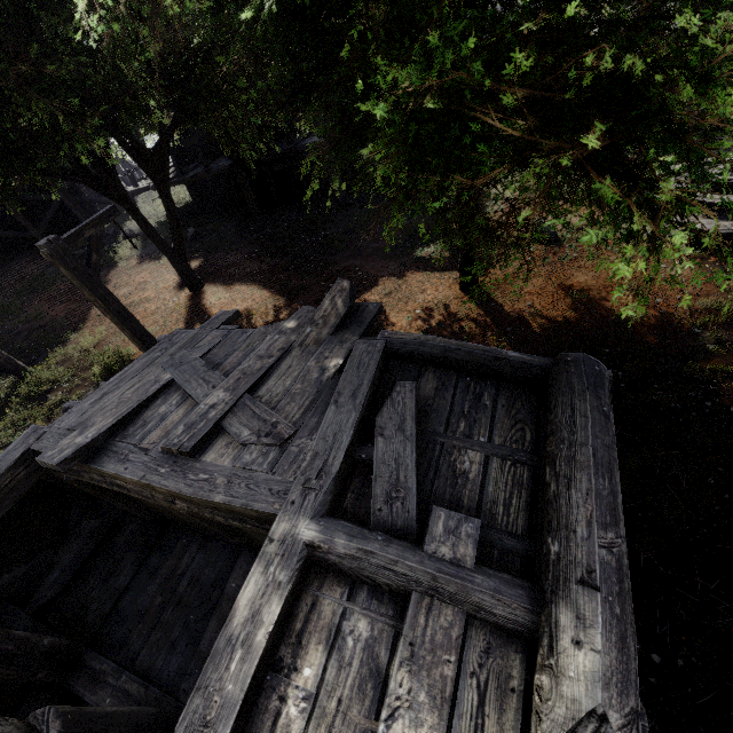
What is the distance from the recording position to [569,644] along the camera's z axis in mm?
2180

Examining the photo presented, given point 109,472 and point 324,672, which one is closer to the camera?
point 324,672

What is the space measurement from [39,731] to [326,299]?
17.9 feet

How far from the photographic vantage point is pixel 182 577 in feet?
21.0

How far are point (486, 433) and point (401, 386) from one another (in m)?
0.94

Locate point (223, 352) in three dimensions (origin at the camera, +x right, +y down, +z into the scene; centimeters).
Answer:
(-223, -22, 573)

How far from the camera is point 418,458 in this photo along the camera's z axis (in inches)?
137

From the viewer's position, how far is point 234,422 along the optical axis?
417 cm

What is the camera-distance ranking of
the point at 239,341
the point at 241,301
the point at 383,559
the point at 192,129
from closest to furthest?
the point at 383,559 → the point at 239,341 → the point at 241,301 → the point at 192,129

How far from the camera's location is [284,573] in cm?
283

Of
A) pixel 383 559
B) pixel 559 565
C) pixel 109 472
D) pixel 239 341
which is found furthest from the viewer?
pixel 239 341

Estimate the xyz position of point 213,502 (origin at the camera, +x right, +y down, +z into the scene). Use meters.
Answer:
(-1.48, 1.31, 3.54)

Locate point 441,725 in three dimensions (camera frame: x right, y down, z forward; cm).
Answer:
(46, 222, 226)

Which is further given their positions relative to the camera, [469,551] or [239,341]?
[239,341]

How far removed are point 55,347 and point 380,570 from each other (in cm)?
1552

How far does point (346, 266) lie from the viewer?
12.7 metres

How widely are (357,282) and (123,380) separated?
763cm

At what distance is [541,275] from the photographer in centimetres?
999

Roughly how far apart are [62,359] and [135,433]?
11.4 m

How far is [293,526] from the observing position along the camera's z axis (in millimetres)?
3059

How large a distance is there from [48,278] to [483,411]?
2297cm

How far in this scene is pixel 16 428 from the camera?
10633mm

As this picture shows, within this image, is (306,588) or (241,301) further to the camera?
(241,301)
